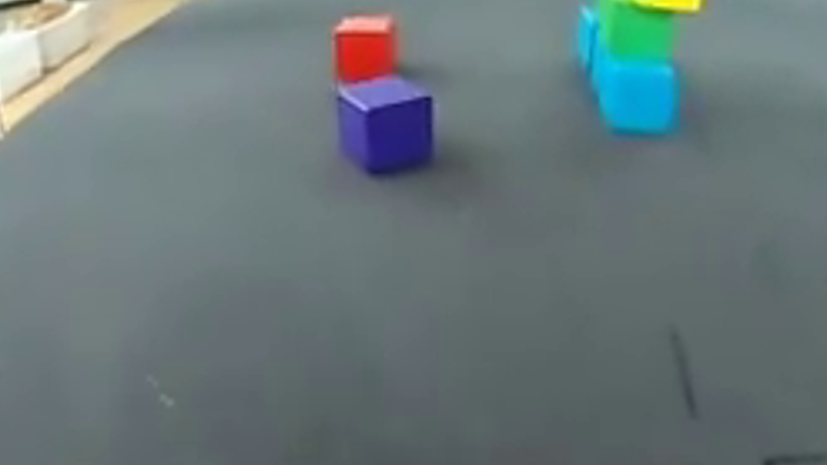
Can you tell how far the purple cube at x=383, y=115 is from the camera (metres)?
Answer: Approximately 0.275 metres
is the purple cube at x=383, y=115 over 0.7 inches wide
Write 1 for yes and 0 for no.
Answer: 1
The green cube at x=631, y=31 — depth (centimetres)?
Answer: Approximately 31.2 centimetres
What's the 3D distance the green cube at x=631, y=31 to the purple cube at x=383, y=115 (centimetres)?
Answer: Approximately 12.9 centimetres
